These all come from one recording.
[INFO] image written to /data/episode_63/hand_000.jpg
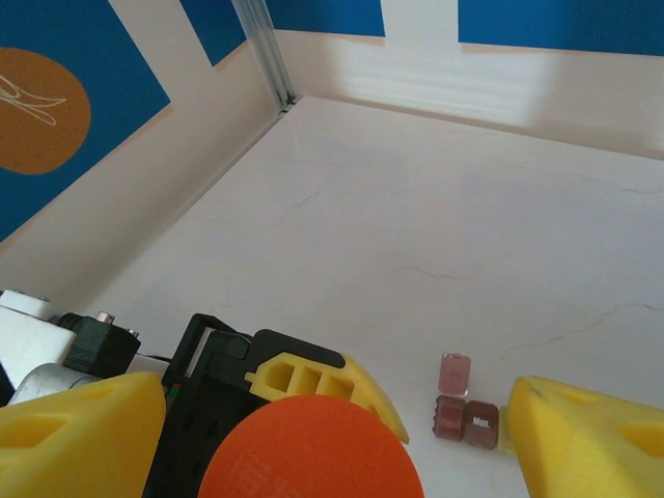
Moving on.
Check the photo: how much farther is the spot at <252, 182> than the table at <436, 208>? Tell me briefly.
It's 5.6 inches farther away.
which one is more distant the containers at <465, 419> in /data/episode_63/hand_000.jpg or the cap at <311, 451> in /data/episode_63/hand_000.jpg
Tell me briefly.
The farther one is the containers.
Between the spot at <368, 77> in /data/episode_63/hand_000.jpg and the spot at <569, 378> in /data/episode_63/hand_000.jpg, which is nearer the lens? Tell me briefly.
The spot at <569, 378> in /data/episode_63/hand_000.jpg is closest.
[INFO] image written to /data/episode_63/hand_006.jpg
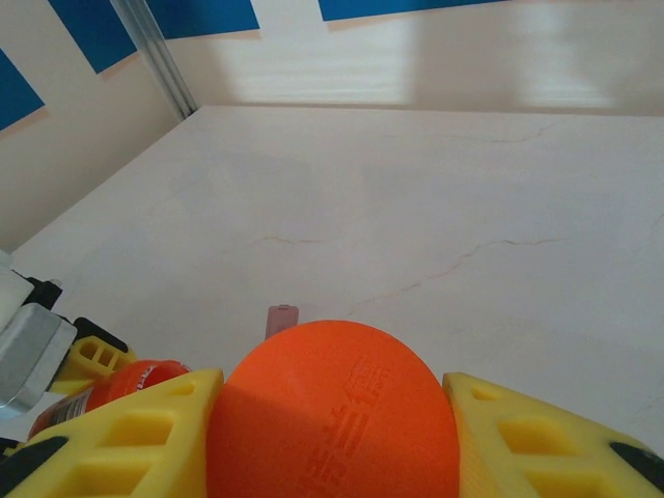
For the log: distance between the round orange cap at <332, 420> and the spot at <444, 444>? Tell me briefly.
Somewhere around 0.8 inches.
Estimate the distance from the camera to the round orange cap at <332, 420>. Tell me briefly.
Estimated at 3.1 inches.
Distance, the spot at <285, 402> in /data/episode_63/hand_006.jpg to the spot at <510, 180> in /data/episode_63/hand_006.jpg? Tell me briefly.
Straight line: 16.5 inches.
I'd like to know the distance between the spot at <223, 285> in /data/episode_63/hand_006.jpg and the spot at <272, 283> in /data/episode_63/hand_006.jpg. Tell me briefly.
It comes to 2.2 inches.
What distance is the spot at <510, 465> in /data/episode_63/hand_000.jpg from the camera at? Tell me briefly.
14.5 inches from the camera.
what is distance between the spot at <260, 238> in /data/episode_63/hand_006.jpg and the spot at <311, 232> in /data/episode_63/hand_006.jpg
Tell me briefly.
About 2.4 inches apart.
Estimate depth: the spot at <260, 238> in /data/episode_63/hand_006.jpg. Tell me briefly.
About 18.6 inches.
